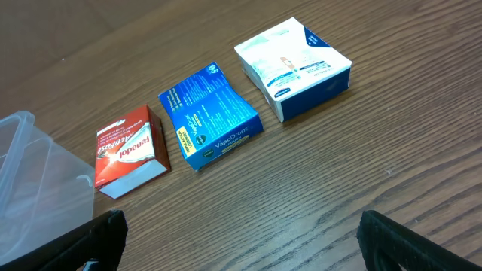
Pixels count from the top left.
Query: Looking at this image, is the blue box near (212, 115) narrow enough for a gripper whose fingers open to 40 mm? Reply YES or NO.
Result: NO
Query: The red box near (129, 151) stays where it is. Does the blue box near (212, 115) need to be moved left or right to reach it?
Result: left
Query: Going by the photo, to move the white box near (294, 66) to where the red box near (129, 151) is, would you go right or left?
Result: left
